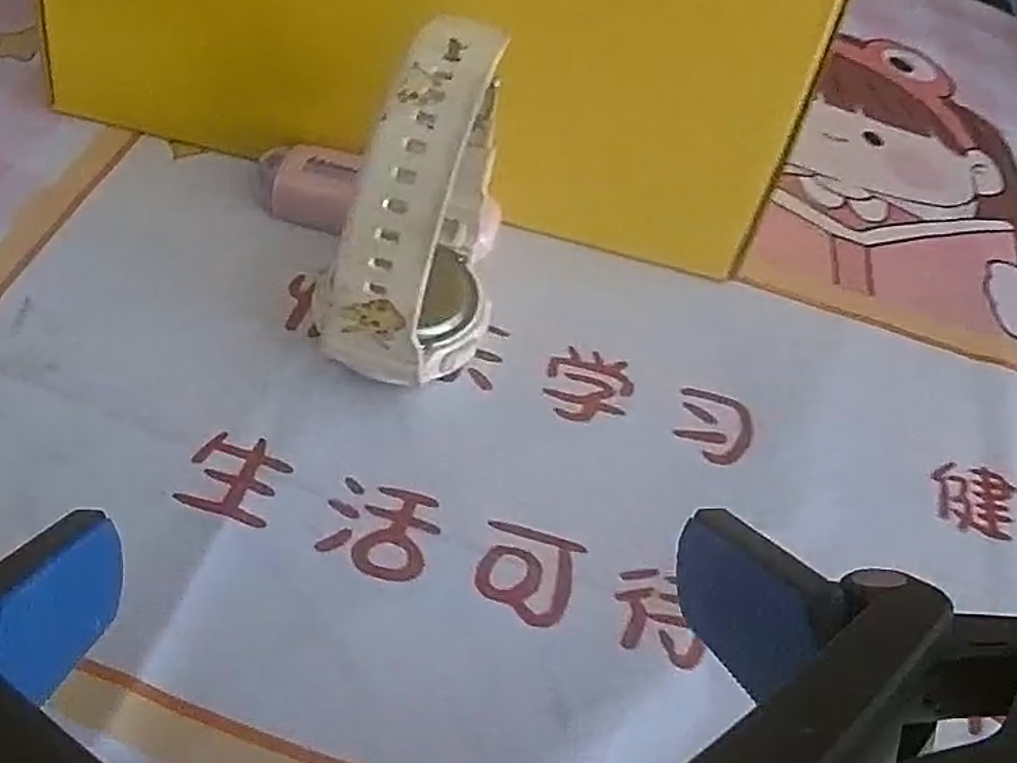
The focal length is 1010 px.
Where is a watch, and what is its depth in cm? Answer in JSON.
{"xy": [421, 222], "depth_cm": 21.9}
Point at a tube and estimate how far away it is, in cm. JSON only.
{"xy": [313, 177], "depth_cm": 30.0}
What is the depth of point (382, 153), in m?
0.218
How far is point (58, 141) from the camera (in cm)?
32.4
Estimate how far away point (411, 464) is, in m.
0.248
